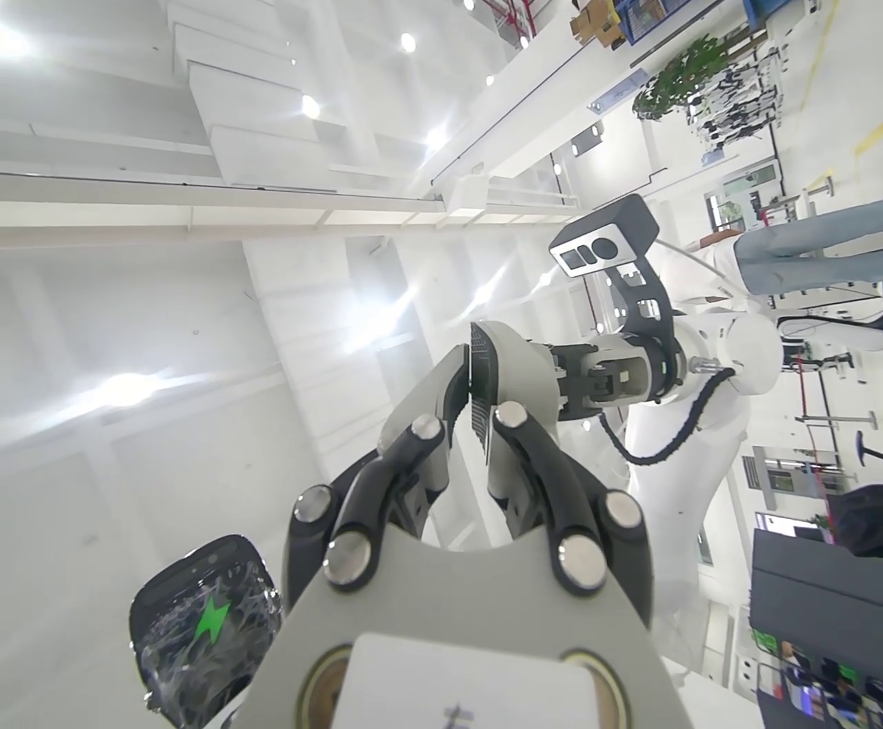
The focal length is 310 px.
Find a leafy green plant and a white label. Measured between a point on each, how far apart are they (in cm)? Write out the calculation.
Leafy green plant: pixel (670, 90), depth ≈ 427.1 cm
White label: pixel (400, 682), depth ≈ 4.6 cm
Difference in the image plane ≈ 451.6 cm
Depth difference = 427.1 − 4.6 = 422.5 cm
Distance = √(difference in the image plane² + depth difference²) = √(451.6² + 422.5²) = 618.4 cm
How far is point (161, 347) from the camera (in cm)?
397.6
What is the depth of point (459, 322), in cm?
613.7
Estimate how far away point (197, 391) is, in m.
4.131
